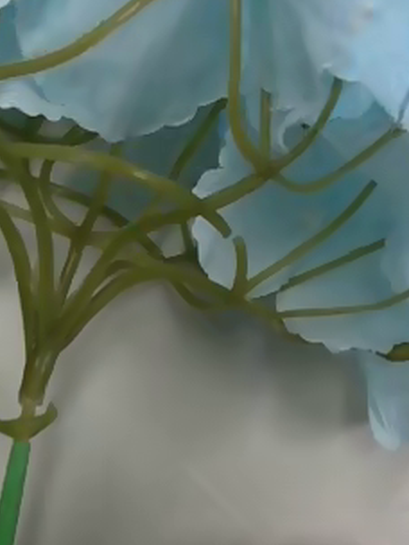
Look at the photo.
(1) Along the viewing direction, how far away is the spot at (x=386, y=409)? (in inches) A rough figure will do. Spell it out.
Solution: Six inches.
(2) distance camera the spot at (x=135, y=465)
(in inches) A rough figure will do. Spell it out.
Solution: Six inches.
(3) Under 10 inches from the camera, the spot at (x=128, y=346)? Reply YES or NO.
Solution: YES.
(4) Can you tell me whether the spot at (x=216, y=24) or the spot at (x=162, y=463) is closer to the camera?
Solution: The spot at (x=216, y=24).
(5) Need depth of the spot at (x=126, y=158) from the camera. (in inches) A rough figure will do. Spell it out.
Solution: Six inches.
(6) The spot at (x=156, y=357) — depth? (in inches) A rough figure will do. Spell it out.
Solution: Six inches.
